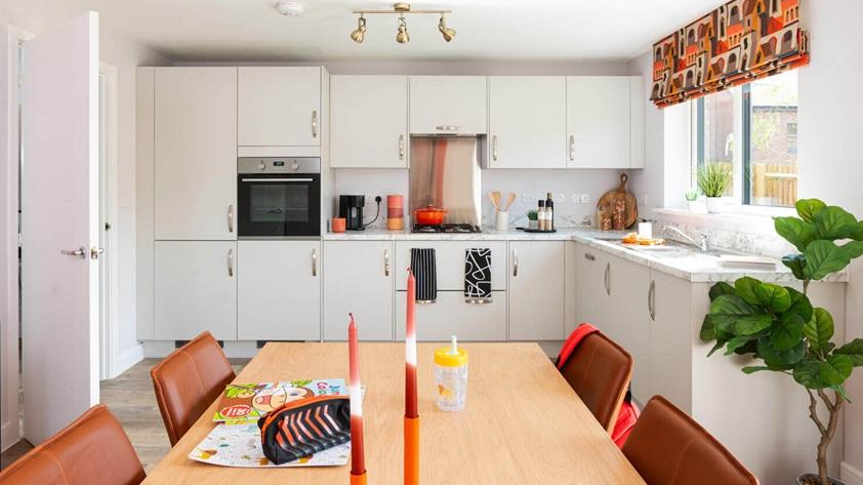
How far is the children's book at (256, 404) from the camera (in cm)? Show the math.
Edge pixels: (189, 454), (349, 448)
Real size ≈ 36.6 cm
Apparent size = √((349 - 189)² + (454 - 448)²) = 160 px
Focal length ≈ 610 px
Depth = focal length · real size / apparent size = 610 · 36.6 / 160 = 139.5 cm
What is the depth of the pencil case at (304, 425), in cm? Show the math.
Edge pixels: (260, 440), (350, 416)
Real size ≈ 19.2 cm
Apparent size = √((350 - 260)² + (440 - 416)²) = 93 px
Depth = focal length · real size / apparent size = 610 · 19.2 / 93 = 125.9 cm
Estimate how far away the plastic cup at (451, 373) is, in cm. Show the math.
Edge pixels: (452, 337), (452, 411)
Real size ≈ 18.0 cm
Apparent size = 411 - 337 = 74 px
Depth = focal length · real size / apparent size = 610 · 18.0 / 74 = 148.4 cm
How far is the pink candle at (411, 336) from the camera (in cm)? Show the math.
Edge pixels: (411, 271), (411, 419)
Real size ≈ 22.2 cm
Apparent size = 419 - 271 = 148 px
Depth = focal length · real size / apparent size = 610 · 22.2 / 148 = 91.5 cm
